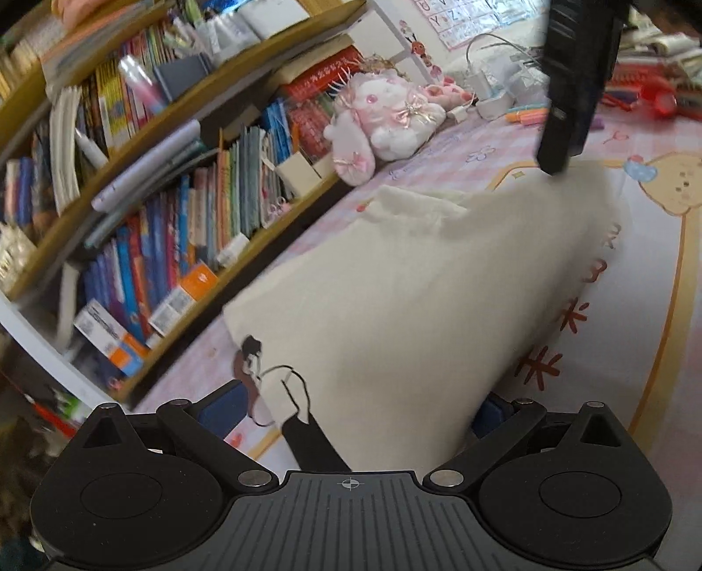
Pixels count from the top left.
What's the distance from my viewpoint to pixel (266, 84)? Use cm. 56.8
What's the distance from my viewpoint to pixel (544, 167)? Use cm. 12.8
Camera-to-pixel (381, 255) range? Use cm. 28.6
